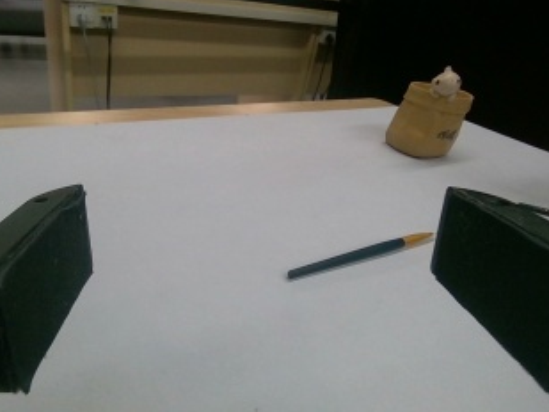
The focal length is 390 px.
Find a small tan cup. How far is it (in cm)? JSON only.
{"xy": [425, 121], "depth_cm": 45.0}
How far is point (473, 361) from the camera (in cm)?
21.1
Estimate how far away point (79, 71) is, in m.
1.51
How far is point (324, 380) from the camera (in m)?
0.19
